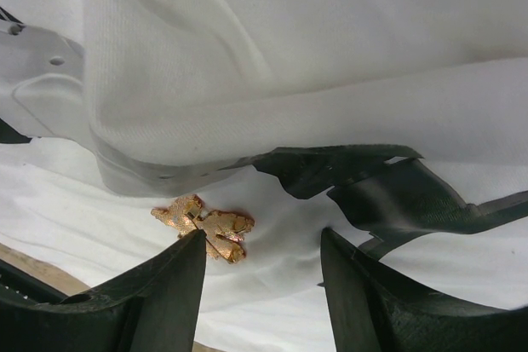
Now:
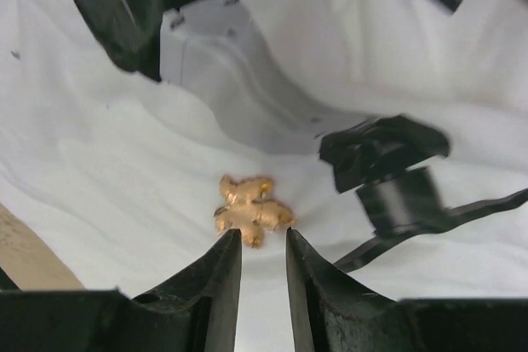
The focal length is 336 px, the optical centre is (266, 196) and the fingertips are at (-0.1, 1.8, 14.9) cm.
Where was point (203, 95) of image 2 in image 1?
[84, 139]
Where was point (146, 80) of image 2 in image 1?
[11, 145]
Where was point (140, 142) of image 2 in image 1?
[73, 189]
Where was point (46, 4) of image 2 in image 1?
out of view
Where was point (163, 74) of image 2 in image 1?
[26, 133]
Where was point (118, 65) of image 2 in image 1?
out of view
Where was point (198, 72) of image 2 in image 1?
[58, 118]
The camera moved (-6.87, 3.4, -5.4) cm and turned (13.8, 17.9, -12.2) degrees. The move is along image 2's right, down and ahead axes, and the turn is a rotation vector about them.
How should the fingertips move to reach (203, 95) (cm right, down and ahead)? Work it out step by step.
Same point in image 1: (84, 139)
Lens distortion: small
Without the rotation = (84, 139) rotated by (-13.8, -17.9, 12.2) degrees = (-63, 158)
Shift in x = -63 − 203 = -266 px
Pixels from centre = -63 − 266 = -329 px
Depth = (focal length × move right − pixels from centre × move ahead) / shift = (336 × (-6.87) − (-329) × (-5.4)) / (-266) = (-2308.32 − 1776.6) / (-266) = -4084.92 / (-266) = 15.4 cm
Right of the camera = (x − centre x) × depth / focal length = (203 − 266) × 15.4 / 336 = -2.9 cm
Down from the camera = (y − centre y) × depth / focal length = (95 − 196) × 15.4 / 336 = -4.6 cm
From the fingertips = (right, down, depth) − fingertips = (-2.9, -4.6, 15.4) − (-0.1, 1.8, 14.9) = (-2.8, -6.4, 0.5) cm
Between the fingers? no
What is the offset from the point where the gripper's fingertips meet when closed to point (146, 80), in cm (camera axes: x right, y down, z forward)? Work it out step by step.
Same point in image 1: (11, 145)
Lens distortion: small
Without the rotation = (11, 145) rotated by (-13.8, -17.9, 12.2) degrees = (-183, 139)
Shift in x = -183 − 146 = -329 px
Pixels from centre = -183 − 266 = -449 px
Depth = (focal length × move right − pixels from centre × move ahead) / shift = (336 × (-6.87) − (-449) × (-5.4)) / (-329) = (-2308.32 − 2424.6) / (-329) = -4732.92 / (-329) = 14.4 cm
Right of the camera = (x − centre x) × depth / focal length = (146 − 266) × 14.4 / 336 = -5.1 cm
Down from the camera = (y − centre y) × depth / focal length = (80 − 196) × 14.4 / 336 = -5.0 cm
From the fingertips = (right, down, depth) − fingertips = (-5.1, -5.0, 14.4) − (-0.1, 1.8, 14.9) = (-5.0, -6.8, -0.5) cm
Between the fingers? no
